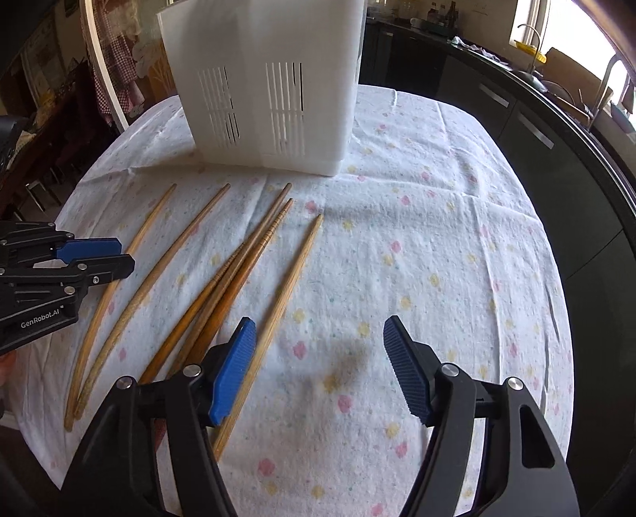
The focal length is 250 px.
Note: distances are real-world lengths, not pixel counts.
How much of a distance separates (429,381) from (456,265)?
4.31 inches

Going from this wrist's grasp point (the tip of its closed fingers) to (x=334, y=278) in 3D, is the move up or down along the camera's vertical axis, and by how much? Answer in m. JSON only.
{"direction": "up", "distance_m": 0.027}

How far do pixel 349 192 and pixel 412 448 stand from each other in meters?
0.179

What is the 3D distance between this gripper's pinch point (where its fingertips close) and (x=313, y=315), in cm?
1.0

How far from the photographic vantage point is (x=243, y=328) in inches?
4.12

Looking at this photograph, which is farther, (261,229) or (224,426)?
(261,229)

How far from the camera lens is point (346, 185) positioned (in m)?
0.187

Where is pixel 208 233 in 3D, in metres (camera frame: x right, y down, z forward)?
(-0.076, -0.021, 0.162)

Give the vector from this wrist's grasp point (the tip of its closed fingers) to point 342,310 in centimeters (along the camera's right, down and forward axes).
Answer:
(1.4, -0.9, 0.9)

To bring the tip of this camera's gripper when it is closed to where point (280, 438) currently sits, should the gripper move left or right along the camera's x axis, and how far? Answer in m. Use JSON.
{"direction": "left", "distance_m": 0.019}

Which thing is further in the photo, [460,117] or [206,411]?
[460,117]

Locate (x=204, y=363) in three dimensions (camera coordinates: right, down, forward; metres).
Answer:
(-0.042, 0.038, 0.081)

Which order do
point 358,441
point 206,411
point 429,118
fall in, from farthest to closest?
point 429,118, point 358,441, point 206,411

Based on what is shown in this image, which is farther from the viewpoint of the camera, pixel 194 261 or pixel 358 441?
pixel 194 261

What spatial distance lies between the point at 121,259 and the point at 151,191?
3.45 inches

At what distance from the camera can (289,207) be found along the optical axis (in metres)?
0.173

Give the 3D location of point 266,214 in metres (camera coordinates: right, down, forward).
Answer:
(-0.035, -0.034, 0.169)

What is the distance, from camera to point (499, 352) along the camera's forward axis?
12.0 cm

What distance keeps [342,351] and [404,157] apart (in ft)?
0.610

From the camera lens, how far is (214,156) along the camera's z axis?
194mm

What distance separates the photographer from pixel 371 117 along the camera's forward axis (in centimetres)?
25.1

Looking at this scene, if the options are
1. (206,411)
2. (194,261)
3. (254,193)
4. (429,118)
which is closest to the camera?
(206,411)

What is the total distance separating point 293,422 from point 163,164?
25.9cm

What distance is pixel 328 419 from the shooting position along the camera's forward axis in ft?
0.354

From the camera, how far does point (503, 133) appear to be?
43.7cm

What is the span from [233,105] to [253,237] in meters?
0.099

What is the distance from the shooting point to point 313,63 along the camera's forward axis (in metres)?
0.108
